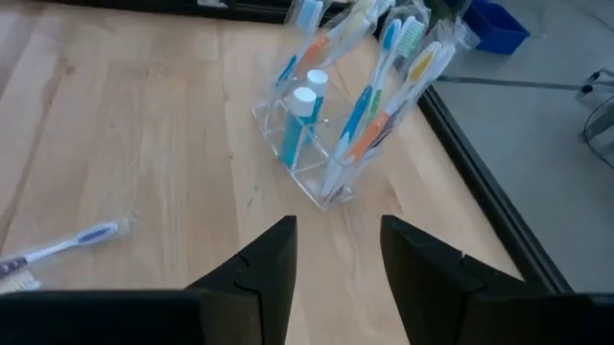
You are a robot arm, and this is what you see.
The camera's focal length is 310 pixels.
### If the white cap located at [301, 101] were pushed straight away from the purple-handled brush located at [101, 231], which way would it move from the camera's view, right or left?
right

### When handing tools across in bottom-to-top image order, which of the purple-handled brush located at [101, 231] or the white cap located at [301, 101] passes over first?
the purple-handled brush

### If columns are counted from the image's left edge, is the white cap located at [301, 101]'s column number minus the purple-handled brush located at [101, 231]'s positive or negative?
positive

